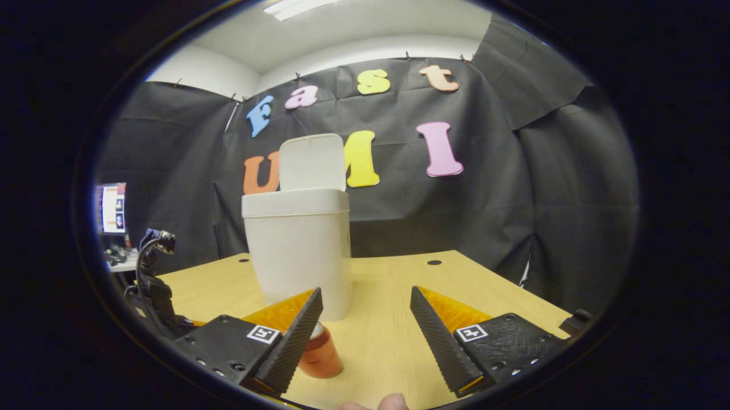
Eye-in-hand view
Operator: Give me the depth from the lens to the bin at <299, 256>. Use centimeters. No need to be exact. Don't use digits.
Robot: twenty-nine centimetres
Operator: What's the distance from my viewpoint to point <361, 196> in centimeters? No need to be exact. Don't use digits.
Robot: eighty centimetres
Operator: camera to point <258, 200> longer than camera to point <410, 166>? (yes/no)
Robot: no
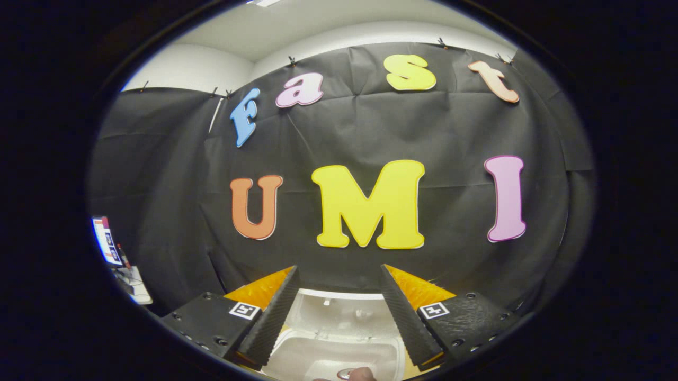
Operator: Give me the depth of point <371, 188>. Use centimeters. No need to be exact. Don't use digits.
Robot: fifty-one centimetres
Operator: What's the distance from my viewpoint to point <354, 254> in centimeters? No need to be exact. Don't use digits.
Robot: fifty-three centimetres
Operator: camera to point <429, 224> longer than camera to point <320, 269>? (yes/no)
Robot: no
